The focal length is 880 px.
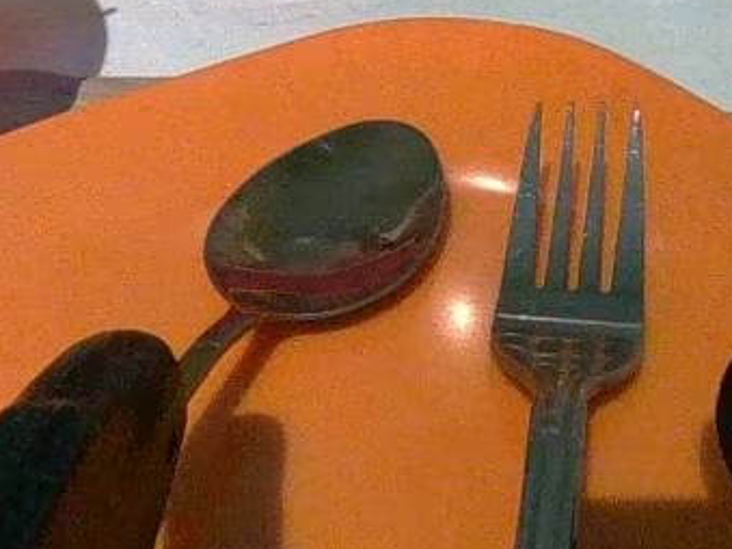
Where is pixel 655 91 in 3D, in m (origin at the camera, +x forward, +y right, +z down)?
(0.180, 0.060, -0.037)

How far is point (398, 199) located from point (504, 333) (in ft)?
0.120

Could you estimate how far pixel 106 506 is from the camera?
0.253 feet

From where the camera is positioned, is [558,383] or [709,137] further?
[709,137]

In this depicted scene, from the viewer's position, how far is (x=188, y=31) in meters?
0.273

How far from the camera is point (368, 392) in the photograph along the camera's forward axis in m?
0.133

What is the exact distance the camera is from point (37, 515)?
6.6cm

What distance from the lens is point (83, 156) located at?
0.179 meters

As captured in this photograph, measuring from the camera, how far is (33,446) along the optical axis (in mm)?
72

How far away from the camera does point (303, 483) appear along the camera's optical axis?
0.397 ft

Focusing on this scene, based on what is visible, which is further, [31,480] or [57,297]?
[57,297]

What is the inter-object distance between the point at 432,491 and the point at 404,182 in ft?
0.211

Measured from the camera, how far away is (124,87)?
0.240 meters

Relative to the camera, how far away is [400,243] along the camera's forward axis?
0.151 meters

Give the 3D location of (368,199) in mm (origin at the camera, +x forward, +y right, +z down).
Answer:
(159, 1, -13)

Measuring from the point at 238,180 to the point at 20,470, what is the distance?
10.8 centimetres

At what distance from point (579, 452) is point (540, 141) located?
0.072 meters

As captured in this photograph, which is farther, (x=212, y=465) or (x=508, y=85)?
(x=508, y=85)

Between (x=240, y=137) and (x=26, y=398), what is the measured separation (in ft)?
0.353

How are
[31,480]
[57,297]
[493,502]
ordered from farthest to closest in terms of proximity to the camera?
1. [57,297]
2. [493,502]
3. [31,480]

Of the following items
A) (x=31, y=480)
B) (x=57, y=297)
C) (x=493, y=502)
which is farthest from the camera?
(x=57, y=297)

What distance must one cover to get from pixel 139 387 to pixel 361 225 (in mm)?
71

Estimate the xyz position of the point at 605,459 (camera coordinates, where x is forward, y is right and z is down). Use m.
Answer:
(0.120, 0.033, 0.026)
